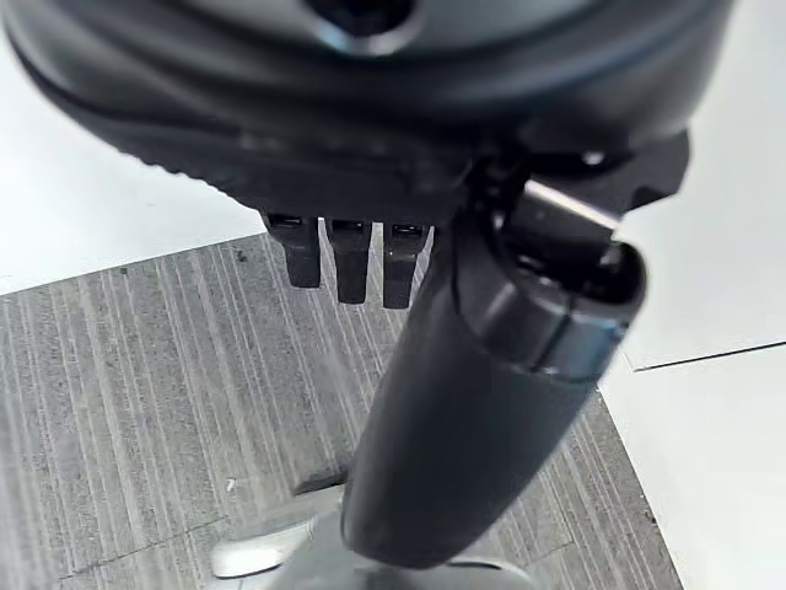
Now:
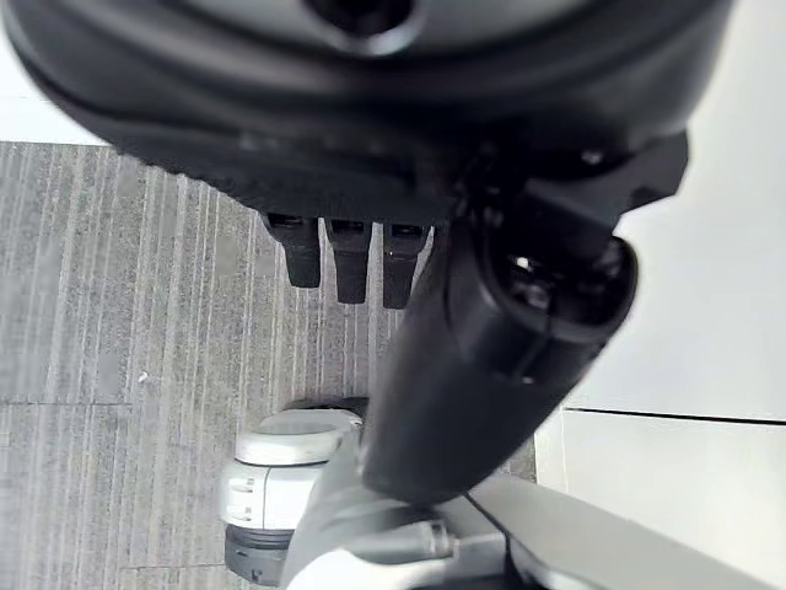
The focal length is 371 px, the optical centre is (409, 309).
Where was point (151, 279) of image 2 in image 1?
[203, 385]
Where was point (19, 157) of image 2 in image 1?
[15, 308]
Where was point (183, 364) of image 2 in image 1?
[265, 456]
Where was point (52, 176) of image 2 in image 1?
[59, 317]
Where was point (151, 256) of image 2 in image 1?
[195, 363]
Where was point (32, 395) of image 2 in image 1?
[121, 547]
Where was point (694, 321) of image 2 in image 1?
[742, 257]
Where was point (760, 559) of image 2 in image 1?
out of view
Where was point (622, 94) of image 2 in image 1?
on the gripper
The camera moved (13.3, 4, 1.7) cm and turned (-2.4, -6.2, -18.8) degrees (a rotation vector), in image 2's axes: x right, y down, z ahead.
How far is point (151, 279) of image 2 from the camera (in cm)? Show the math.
Same point in image 1: (203, 385)
Lens distortion: small
Without the rotation = (203, 385) rotated by (2.4, 6.2, 18.8) degrees = (243, 306)
Shift in x = 243 − 151 = 92 px
Pixels from centre = 243 − 409 = -166 px
Depth = (focal length × move right − pixels from centre × move ahead) / shift = (371 × 13.3 − (-166) × 1.7) / 92 = (4934.3 − (-282.2)) / 92 = 5216.5 / 92 = 56.7 cm
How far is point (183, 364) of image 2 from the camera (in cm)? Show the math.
Same point in image 1: (265, 456)
Lens distortion: small
Without the rotation = (265, 456) rotated by (2.4, 6.2, 18.8) degrees = (276, 388)
Shift in x = 276 − 183 = 93 px
Pixels from centre = 276 − 409 = -133 px
Depth = (focal length × move right − pixels from centre × move ahead) / shift = (371 × 13.3 − (-133) × 1.7) / 93 = (4934.3 − (-226.1)) / 93 = 5160.4 / 93 = 55.5 cm
